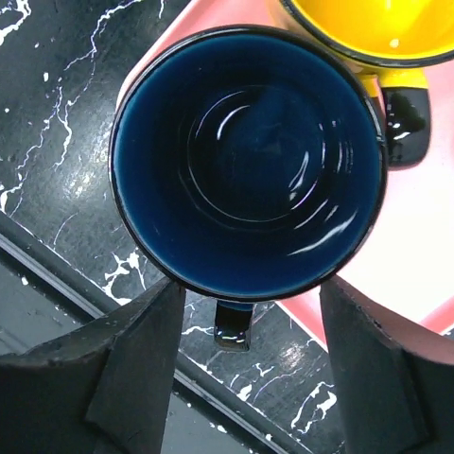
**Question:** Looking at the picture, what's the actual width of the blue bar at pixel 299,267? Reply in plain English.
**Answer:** No blue bar in view, so I can't say.

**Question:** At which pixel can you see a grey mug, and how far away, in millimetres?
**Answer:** There isn't a grey mug in this view.

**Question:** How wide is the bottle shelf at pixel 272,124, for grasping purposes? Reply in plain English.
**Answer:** I don't see the bottle shelf anywhere in the frame.

**Question:** would the dark blue mug at pixel 248,161 be more than 50 mm across
(Y/N)
**Answer:** Y.

